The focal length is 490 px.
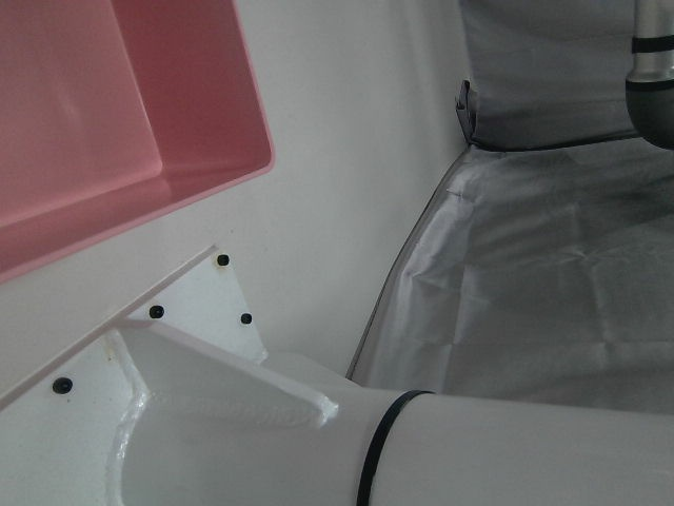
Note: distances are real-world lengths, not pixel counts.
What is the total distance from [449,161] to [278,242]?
66.8 centimetres

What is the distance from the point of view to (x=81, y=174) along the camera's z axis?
1.064 ft

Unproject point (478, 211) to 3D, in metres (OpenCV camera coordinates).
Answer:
(0.275, -0.082, 0.956)

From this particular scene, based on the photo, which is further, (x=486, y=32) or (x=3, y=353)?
(x=486, y=32)

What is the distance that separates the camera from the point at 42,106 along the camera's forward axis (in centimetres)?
30.4

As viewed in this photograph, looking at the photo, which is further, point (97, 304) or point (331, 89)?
point (331, 89)

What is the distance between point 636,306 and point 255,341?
0.520 m

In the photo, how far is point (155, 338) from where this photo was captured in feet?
1.070

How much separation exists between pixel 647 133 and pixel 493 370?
0.499 metres

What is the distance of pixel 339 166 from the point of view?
0.636m

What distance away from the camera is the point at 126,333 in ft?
1.095

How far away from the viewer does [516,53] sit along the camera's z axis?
1.210 m

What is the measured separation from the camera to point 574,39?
45.07 inches

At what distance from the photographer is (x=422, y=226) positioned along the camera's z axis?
0.863 m

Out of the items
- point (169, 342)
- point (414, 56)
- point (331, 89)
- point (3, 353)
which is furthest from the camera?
point (414, 56)

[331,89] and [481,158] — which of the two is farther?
[481,158]

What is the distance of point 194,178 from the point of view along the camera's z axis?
0.344m

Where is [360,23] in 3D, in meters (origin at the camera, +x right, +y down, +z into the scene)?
(0.033, -0.337, 0.716)

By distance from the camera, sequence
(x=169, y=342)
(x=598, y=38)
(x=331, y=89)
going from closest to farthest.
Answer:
(x=169, y=342) < (x=331, y=89) < (x=598, y=38)

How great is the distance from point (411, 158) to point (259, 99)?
560mm

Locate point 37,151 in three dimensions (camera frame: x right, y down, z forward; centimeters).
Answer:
(-18.7, -6.3, 30.0)

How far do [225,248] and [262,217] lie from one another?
0.063 meters

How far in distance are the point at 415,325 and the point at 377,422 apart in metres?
0.428
